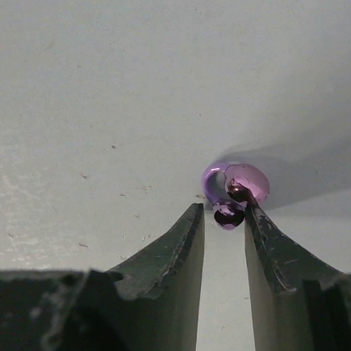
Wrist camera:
**How far into the scene is the purple earbud at (240, 185), counting from the camera in centimeters? Number only.**
14

**Is it more than 7 cm from the camera to the spot at pixel (132, 48)?**
yes

**Which is nearer in depth, the spot at pixel (258, 66) or the spot at pixel (342, 245)?**
spot at pixel (258, 66)

**How far back from the lens is the spot at pixel (263, 93) in centimeters? Number only.**
13

